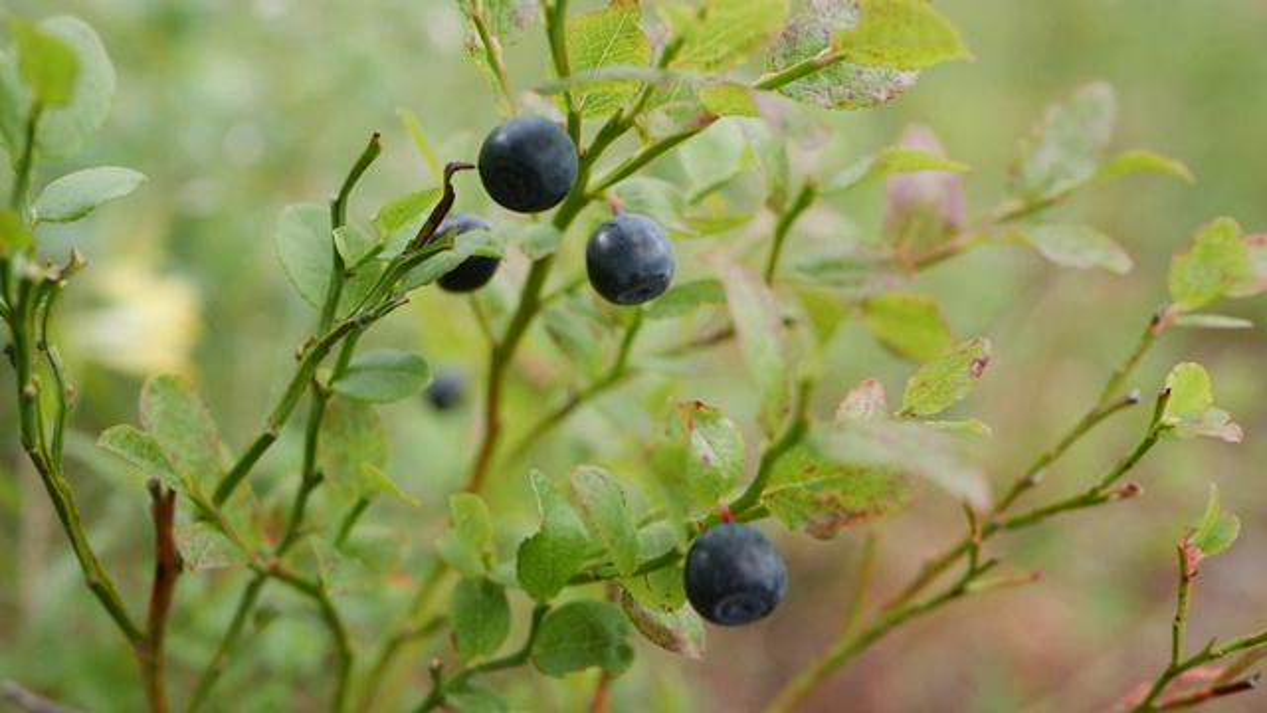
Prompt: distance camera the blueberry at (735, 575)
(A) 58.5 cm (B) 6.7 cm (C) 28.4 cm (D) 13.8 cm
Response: (D) 13.8 cm

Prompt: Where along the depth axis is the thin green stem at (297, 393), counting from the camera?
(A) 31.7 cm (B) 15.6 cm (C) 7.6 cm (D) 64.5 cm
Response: (B) 15.6 cm

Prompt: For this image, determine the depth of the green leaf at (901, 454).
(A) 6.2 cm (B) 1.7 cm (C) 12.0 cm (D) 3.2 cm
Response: (C) 12.0 cm

